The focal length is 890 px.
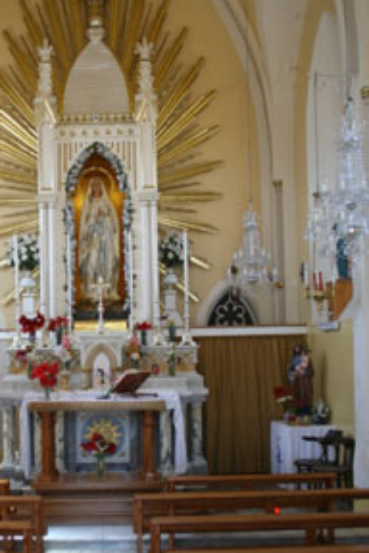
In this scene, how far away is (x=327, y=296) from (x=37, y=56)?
6.37 metres

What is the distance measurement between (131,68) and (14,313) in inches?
176

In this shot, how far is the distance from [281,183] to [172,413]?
4.94m

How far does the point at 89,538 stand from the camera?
8494 mm

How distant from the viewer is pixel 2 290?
14158mm

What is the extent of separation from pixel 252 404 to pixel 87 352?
9.33 feet

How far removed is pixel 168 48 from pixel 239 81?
4.18 feet

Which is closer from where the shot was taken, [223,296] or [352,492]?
[352,492]

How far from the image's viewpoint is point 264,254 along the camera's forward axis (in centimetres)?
1236

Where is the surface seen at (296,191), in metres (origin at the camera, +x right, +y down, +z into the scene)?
(1.75, -1.32, 14.46)

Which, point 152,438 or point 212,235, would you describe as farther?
point 212,235

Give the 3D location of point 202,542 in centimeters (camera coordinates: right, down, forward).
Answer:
(18, 256, 840)

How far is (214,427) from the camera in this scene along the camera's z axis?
13872mm

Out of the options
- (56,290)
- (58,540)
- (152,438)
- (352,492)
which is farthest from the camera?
(56,290)

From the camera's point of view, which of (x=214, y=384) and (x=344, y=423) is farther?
(x=214, y=384)

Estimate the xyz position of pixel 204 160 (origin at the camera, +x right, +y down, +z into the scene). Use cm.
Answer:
(31, -187, 1480)

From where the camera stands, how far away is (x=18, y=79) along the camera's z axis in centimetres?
1463

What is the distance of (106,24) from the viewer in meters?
14.9

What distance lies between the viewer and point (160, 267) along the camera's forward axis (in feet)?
46.9

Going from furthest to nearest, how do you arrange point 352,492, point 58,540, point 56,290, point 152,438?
1. point 56,290
2. point 152,438
3. point 58,540
4. point 352,492

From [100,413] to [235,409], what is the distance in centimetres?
356

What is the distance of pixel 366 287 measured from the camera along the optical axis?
9.23m

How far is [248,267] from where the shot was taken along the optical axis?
12819 mm
